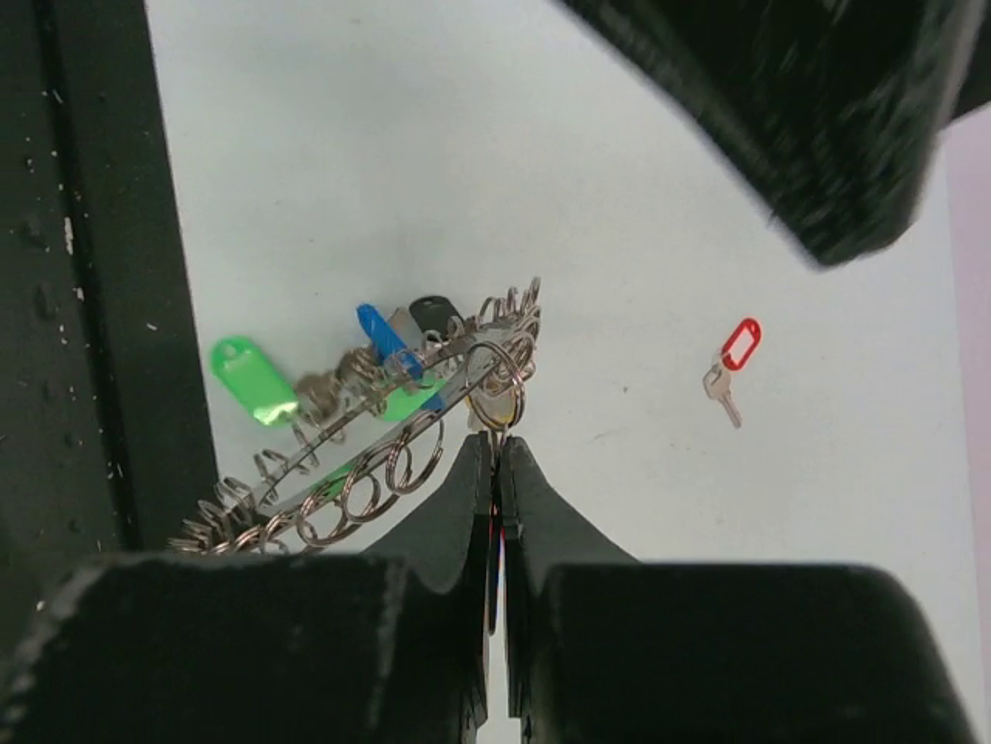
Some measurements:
If the goal is to get the green key tag at (239, 363) farther from the photo's vertical midline, should I tap its right or left side? Answer: right
To pass between the green key tag at (239, 363) and the red-tagged key at (740, 344) without going around either, which side of the red-tagged key at (740, 344) should the fingers skim past, right or left? Answer: left
If the red-tagged key at (740, 344) slid sideways at a constant speed, which way, left or right, would get it out of the photo later? Answer: left
